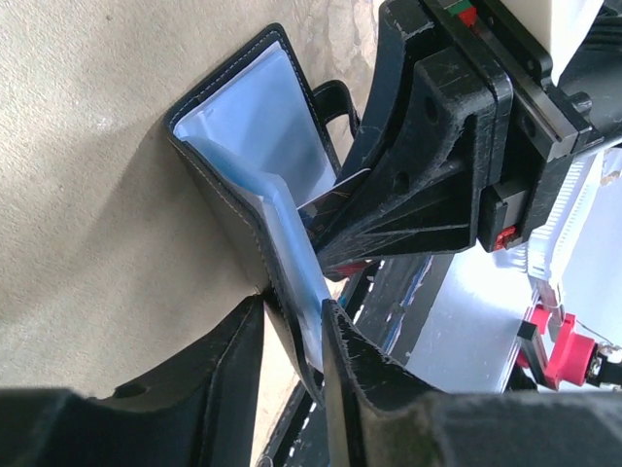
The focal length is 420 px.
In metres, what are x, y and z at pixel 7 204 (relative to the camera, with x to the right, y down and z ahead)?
(-0.096, -0.009, 0.132)

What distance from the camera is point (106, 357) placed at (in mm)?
168

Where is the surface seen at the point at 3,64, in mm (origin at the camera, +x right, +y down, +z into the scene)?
(-91, -50, 123)

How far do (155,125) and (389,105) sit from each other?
9.0 centimetres

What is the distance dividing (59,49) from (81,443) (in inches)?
5.52

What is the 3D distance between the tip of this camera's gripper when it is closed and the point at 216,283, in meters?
0.068

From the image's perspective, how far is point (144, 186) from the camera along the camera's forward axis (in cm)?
16.5

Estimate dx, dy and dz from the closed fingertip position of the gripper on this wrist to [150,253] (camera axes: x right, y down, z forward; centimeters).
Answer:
(-6.0, -1.7, 2.5)

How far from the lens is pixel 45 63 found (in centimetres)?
13.1

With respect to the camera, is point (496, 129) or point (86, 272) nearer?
point (496, 129)

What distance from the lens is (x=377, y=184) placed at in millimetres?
157

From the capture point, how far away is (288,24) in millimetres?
201

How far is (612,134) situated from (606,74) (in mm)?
23

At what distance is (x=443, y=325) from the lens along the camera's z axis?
0.434 metres

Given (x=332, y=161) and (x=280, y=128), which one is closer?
(x=280, y=128)

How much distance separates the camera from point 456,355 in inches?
19.12

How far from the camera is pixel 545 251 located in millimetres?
605

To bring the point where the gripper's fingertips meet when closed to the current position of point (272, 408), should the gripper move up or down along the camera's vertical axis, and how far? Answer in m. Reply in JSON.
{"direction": "down", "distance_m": 0.084}

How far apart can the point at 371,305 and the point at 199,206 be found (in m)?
0.176

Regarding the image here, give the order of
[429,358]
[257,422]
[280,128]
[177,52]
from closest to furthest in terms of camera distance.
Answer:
[177,52] < [280,128] < [257,422] < [429,358]

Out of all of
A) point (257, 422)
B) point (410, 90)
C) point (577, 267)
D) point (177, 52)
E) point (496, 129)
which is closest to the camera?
point (496, 129)

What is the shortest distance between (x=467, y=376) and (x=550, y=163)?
489 mm

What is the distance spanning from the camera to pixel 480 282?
496 mm

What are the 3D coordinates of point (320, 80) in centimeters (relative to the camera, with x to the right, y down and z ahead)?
(0.5, -8.3, 22.7)

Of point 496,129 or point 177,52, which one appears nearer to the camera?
point 496,129

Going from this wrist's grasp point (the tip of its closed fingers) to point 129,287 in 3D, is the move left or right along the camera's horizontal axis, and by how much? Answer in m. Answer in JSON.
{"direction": "left", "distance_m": 0.067}

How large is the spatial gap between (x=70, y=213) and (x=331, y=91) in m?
0.139
